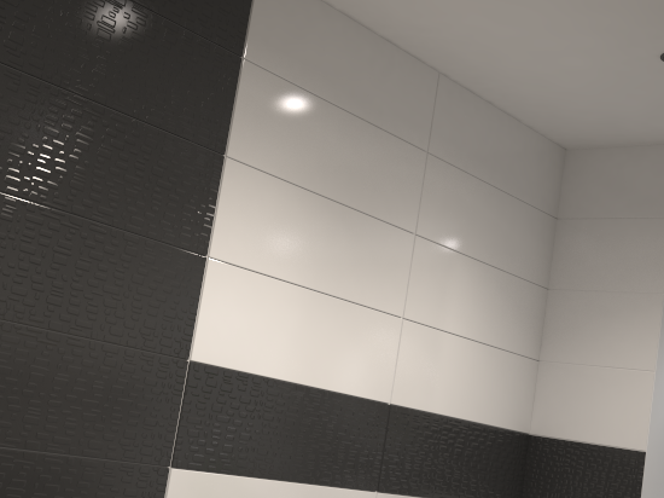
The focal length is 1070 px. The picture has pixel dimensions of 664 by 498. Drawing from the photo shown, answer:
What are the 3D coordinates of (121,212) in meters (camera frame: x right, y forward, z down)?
(-0.52, 2.61, -0.09)

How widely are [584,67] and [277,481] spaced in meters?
1.59

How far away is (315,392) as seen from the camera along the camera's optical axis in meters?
3.18

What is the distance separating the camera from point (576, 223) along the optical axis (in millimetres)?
4213

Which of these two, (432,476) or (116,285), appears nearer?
(116,285)

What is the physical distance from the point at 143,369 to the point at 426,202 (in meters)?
1.30

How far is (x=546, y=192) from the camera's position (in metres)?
4.20

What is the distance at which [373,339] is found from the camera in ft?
11.1

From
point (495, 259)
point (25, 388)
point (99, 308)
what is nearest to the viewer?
point (25, 388)

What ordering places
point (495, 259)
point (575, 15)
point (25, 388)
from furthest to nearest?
point (495, 259) > point (575, 15) > point (25, 388)

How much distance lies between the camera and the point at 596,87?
3.60 meters

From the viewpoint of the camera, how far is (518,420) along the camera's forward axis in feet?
13.3

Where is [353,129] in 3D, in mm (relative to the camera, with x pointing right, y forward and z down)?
(63, 3301, -364)

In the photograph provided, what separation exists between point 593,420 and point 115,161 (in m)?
2.20

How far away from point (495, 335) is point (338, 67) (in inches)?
48.9

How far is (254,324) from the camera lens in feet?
9.77

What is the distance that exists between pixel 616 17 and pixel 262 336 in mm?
1313

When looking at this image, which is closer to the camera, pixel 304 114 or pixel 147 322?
pixel 147 322

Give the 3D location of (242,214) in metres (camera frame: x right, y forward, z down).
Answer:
(-0.25, 2.94, -0.09)

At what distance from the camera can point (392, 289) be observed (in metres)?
3.47

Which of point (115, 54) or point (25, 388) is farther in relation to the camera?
point (115, 54)

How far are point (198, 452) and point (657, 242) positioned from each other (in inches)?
78.9

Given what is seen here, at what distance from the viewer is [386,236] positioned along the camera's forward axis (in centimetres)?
344
